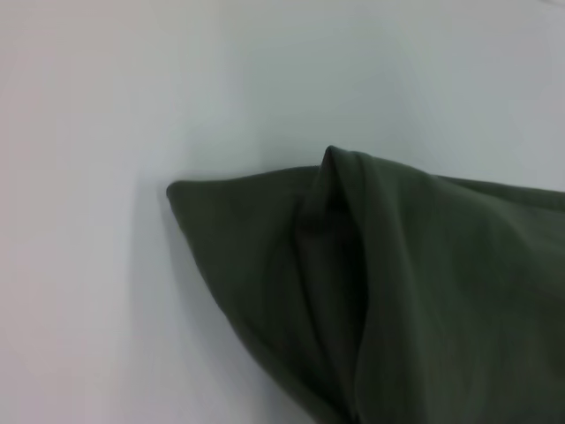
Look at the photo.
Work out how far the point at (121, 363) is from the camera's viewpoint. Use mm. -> 205
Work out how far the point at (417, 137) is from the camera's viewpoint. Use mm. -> 310
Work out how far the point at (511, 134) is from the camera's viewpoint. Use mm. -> 346
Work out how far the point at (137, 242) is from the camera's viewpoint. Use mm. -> 224
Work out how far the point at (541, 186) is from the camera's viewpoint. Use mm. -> 338
